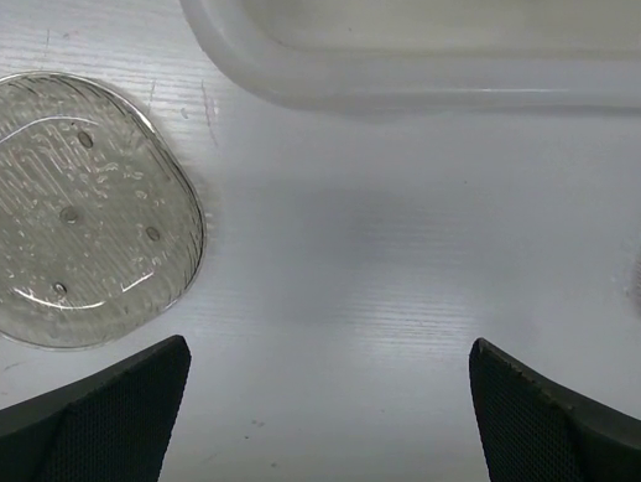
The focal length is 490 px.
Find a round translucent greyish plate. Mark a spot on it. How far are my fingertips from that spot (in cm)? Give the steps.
Where the fingertips would meet: at (325, 345), depth ≈ 14.9 cm
Round translucent greyish plate: at (77, 218), depth ≈ 28.2 cm
Forward = object depth − fingertip depth = 28.2 − 14.9 = 13.3 cm
Right of the fingertips ≈ -15.1 cm
Down from the fingertips ≈ -5.9 cm
Straight-line distance = √(forward² + right² + down²) = √(13.3² + (-15.1)² + (-5.9)²) = 21.0 cm
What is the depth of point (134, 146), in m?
0.276
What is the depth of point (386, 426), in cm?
38.1
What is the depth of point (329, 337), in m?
0.344
